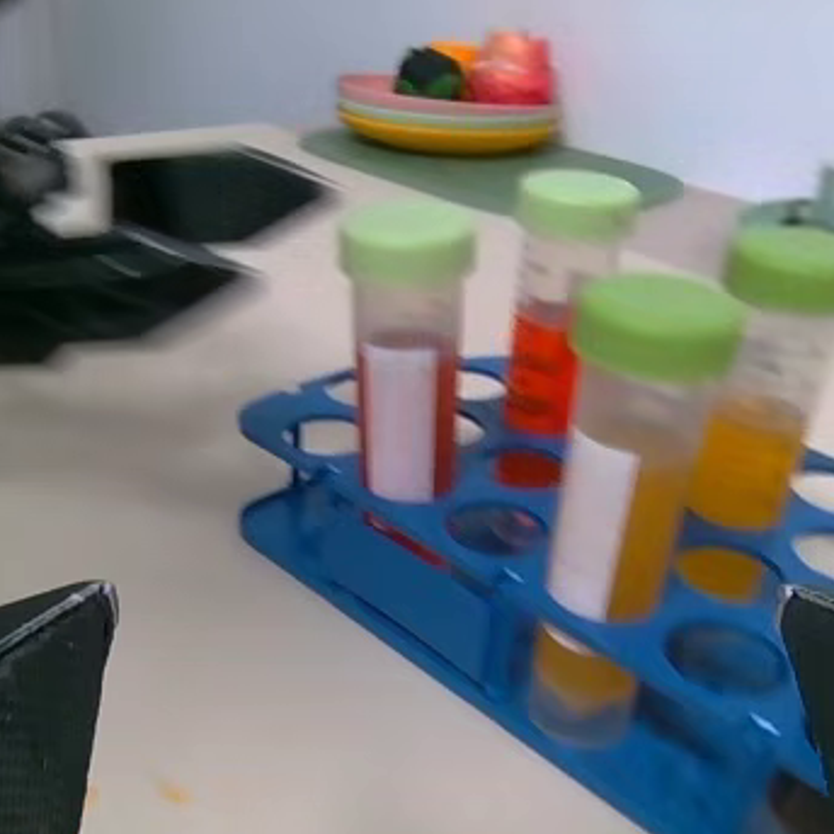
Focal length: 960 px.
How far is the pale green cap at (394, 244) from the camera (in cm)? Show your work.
Actual size ≈ 3.2 cm
Edge pixels: (340, 244), (473, 244)
Size in pixels = 473 - 340 = 133 px
Depth = focal length × actual size / size in pixels = 960 × 3.2 / 133 = 23.1 cm
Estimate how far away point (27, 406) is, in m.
0.404
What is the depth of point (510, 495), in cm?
27.6
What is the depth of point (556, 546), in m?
0.230
